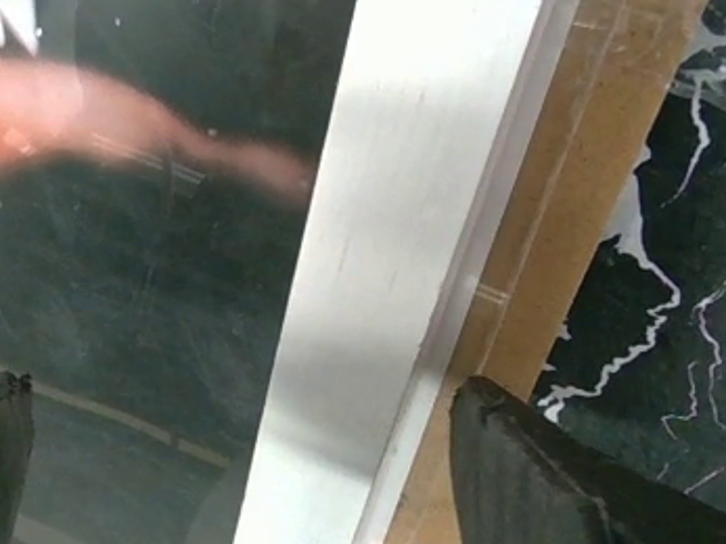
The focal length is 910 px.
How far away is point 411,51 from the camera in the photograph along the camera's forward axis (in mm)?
114

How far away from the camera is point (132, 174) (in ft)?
0.51

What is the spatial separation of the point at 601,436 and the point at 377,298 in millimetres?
54

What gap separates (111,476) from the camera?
0.20m

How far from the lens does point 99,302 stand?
0.566 ft

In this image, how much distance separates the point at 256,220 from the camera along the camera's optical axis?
0.498 ft

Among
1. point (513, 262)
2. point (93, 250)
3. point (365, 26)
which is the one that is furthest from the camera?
point (93, 250)

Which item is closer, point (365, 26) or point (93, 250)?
point (365, 26)

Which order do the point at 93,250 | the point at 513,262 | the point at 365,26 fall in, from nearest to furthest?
the point at 365,26 → the point at 513,262 → the point at 93,250

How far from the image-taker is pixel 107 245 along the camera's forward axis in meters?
0.17

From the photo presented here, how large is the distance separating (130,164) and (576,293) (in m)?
0.08

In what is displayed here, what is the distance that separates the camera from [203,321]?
166 mm

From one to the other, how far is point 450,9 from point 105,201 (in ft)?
0.25

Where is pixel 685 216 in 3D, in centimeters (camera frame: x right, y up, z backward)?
(4.6, 0.8, -13.6)

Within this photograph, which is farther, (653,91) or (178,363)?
(178,363)

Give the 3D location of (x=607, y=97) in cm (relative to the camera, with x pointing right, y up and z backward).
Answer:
(3.2, 2.3, -12.4)

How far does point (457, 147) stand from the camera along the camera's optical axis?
0.12 metres

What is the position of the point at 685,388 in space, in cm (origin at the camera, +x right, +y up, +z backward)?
(5.1, -1.9, -15.0)

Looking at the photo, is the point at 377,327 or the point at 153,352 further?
the point at 153,352

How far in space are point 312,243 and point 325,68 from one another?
26 millimetres

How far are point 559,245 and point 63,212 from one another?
8.9cm

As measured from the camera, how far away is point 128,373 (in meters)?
0.18

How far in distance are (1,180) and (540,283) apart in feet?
0.33
